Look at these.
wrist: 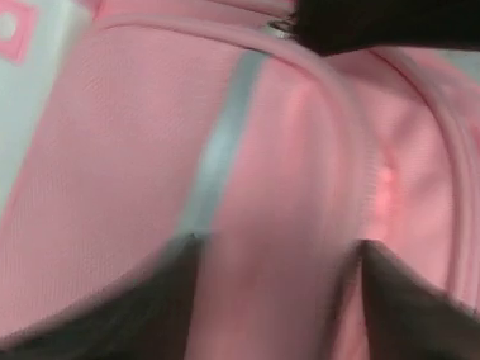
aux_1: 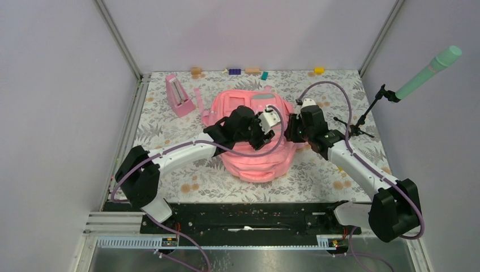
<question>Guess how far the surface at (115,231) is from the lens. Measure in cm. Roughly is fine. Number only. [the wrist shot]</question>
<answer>20</answer>
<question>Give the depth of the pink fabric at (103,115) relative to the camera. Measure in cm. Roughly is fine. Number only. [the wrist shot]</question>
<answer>21</answer>
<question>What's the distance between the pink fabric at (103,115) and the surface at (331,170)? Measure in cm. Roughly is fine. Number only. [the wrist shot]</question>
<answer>10</answer>
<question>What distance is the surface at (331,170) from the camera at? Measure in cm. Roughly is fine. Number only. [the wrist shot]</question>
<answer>15</answer>
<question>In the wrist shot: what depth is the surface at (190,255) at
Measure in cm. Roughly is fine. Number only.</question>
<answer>13</answer>
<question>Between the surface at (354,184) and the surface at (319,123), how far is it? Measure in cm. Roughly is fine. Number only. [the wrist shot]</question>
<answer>2</answer>
